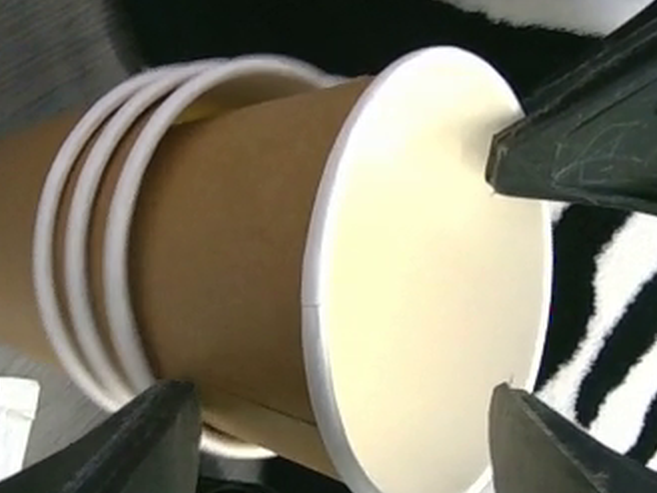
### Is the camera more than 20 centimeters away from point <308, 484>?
Yes

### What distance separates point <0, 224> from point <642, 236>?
About 20 centimeters

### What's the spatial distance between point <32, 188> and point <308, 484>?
About 20 centimeters

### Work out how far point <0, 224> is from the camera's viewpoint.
About 19 centimeters

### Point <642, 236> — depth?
About 26 centimeters

